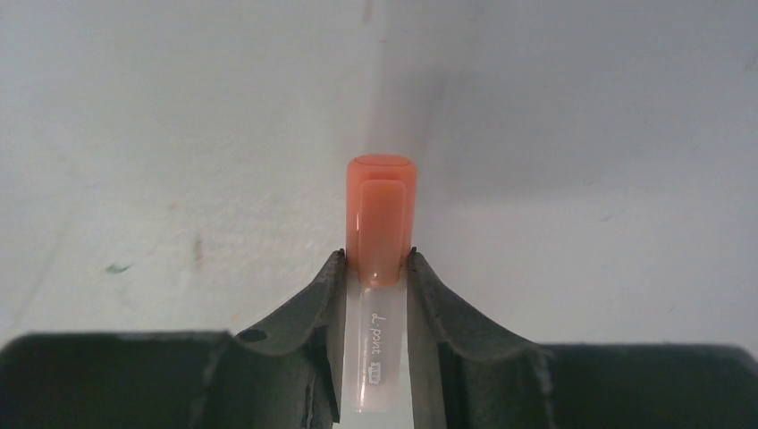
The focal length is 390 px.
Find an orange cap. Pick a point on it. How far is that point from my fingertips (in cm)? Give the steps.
Where the fingertips would meet: pixel (378, 258), depth ≈ 14.9 cm
Orange cap: pixel (380, 173), depth ≈ 12.2 cm
Forward = object depth - fingertip depth = 12.2 - 14.9 = -2.7 cm
Right of the fingertips ≈ 0.1 cm
Down from the fingertips ≈ -3.0 cm
Straight-line distance = √(forward² + right² + down²) = √((-2.7)² + 0.1² + (-3.0)²) = 4.0 cm
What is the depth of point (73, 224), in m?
0.19
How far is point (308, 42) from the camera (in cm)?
14.6
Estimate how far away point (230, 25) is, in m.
0.14
